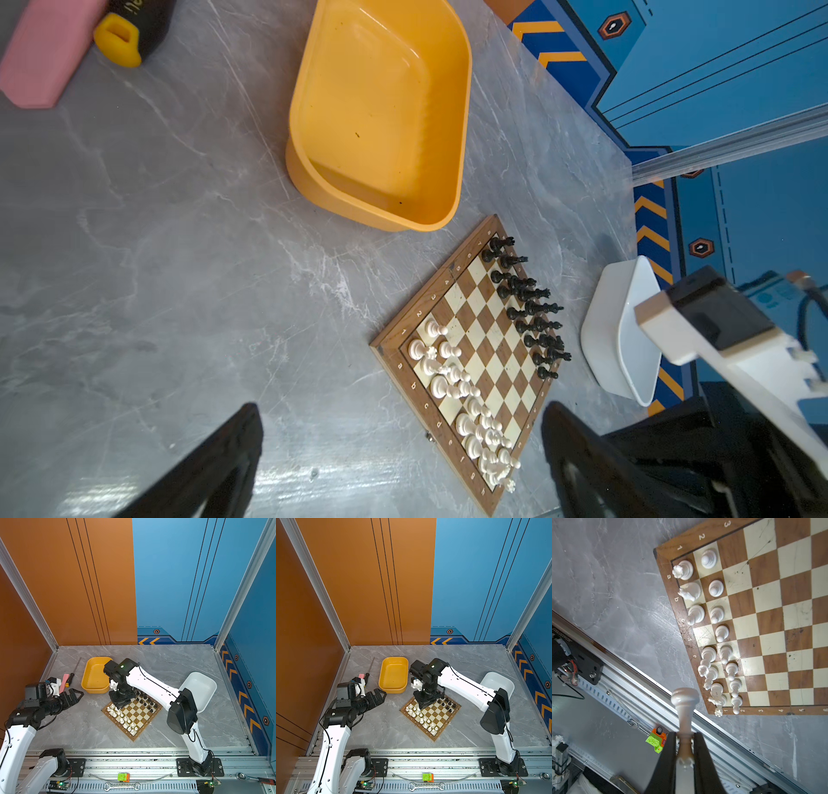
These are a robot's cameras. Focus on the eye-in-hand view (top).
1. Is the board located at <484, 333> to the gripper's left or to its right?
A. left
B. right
B
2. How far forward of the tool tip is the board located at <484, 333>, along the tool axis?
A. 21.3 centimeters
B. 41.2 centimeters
A
